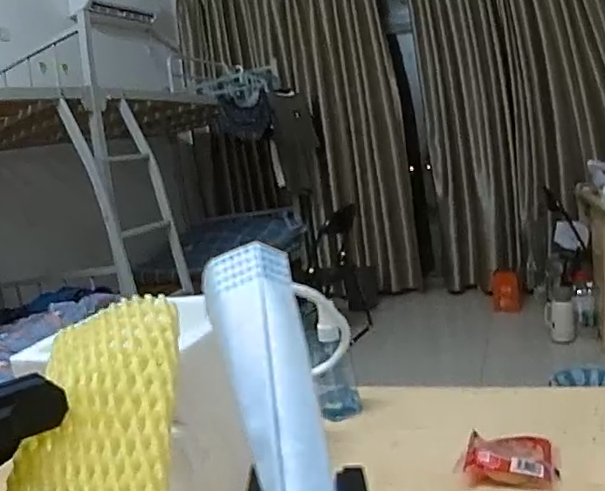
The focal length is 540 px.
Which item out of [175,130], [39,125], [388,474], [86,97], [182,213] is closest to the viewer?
[388,474]

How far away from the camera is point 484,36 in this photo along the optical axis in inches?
129.38

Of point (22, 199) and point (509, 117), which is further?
point (509, 117)

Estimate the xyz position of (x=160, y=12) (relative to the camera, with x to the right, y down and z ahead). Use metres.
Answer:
(-1.134, -1.944, 3.995)

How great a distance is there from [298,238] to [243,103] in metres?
1.099

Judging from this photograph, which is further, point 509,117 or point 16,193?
point 509,117

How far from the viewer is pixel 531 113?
128.54 inches

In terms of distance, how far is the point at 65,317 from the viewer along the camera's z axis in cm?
164.9

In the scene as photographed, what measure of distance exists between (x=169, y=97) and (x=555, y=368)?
2.245 m

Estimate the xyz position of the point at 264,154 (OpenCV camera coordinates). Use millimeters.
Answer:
(-281, -693, 4032)

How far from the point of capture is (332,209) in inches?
154.16

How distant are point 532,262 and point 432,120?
115.6 centimetres

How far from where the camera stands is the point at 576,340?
246.6 cm

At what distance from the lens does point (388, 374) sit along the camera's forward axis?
2.454 m

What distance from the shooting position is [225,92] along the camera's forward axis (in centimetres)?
295.9

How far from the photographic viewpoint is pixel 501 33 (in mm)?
3271

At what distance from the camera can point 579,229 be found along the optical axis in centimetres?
276.8

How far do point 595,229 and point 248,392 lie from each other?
2801mm

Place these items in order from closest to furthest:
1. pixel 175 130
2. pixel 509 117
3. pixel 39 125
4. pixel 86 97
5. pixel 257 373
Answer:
pixel 257 373 → pixel 86 97 → pixel 39 125 → pixel 509 117 → pixel 175 130

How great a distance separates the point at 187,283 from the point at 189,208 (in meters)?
2.039

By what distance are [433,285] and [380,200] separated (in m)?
0.759

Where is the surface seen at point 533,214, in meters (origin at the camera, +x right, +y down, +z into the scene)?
(1.527, -0.247, 3.344)

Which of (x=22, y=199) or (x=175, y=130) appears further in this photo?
(x=175, y=130)
